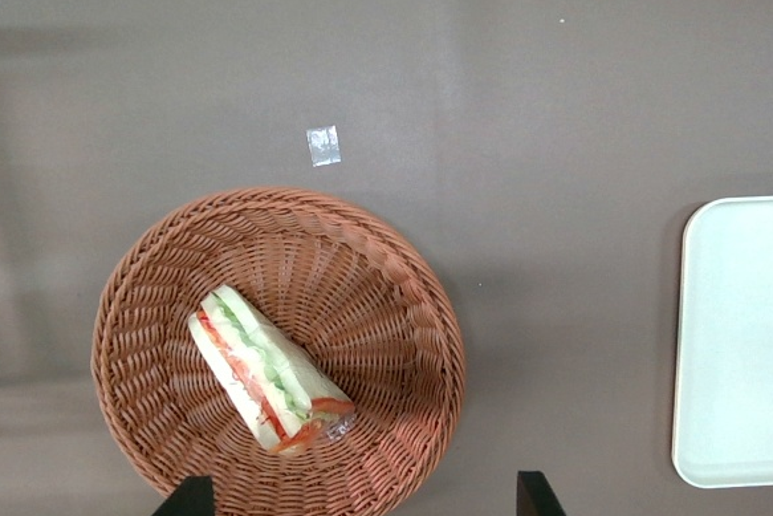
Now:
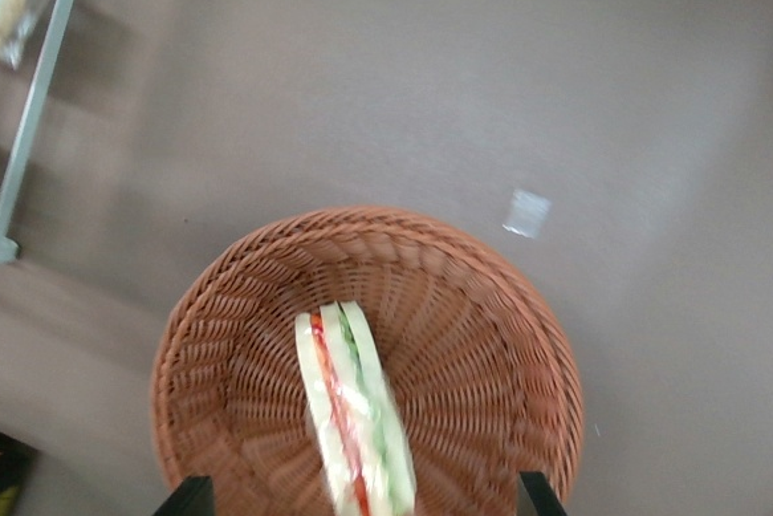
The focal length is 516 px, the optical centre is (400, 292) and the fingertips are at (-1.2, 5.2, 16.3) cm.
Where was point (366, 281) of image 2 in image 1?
[230, 264]
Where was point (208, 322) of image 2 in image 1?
[126, 359]
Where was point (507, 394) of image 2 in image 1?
[387, 293]
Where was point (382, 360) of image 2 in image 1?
[269, 317]
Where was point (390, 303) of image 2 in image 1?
[255, 270]
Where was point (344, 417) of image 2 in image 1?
[241, 370]
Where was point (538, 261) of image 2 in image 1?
[357, 177]
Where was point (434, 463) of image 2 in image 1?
[364, 377]
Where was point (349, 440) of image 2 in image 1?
[248, 384]
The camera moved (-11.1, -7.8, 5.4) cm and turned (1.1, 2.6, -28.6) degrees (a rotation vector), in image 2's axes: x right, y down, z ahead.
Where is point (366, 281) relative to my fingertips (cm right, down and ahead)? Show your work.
Same point in image 1: (230, 264)
Lens distortion: small
Without the rotation = (230, 264) rotated by (-1.1, -2.6, 28.6) degrees = (237, 188)
Parallax in x = 237 - 366 = -129 px
Pixels from centre = 237 - 400 = -163 px
Depth = (focal length * move right - pixels from centre * move ahead) / parallax = (516 * (-11.1) - (-163) * 5.4) / (-129) = (-5727.6 - (-880.2)) / (-129) = -4847.4 / (-129) = 37.6 cm
Right of the camera = (x - centre x) * depth / focal length = (366 - 400) * 37.6 / 516 = -2.5 cm
Down from the camera = (y - centre y) * depth / focal length = (281 - 292) * 37.6 / 516 = -0.8 cm
Offset = (right, down, depth) - fingertips = (-2.5, -0.8, 37.6) - (-1.2, 5.2, 16.3) = (-1.3, -6.0, 21.3) cm
Between the fingers? no
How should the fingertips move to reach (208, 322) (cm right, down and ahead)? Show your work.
Same point in image 1: (126, 359)
Lens distortion: small
Without the rotation = (126, 359) rotated by (-1.1, -2.6, 28.6) degrees = (95, 222)
Parallax in x = 95 - 208 = -113 px
Pixels from centre = 95 - 400 = -305 px
Depth = (focal length * move right - pixels from centre * move ahead) / parallax = (516 * (-11.1) - (-305) * 5.4) / (-113) = (-5727.6 - (-1647)) / (-113) = -4080.6 / (-113) = 36.1 cm
Right of the camera = (x - centre x) * depth / focal length = (208 - 400) * 36.1 / 516 = -13.4 cm
Down from the camera = (y - centre y) * depth / focal length = (322 - 292) * 36.1 / 516 = 2.1 cm
Offset = (right, down, depth) - fingertips = (-13.4, 2.1, 36.1) - (-1.2, 5.2, 16.3) = (-12.2, -3.1, 19.8) cm
Between the fingers? no
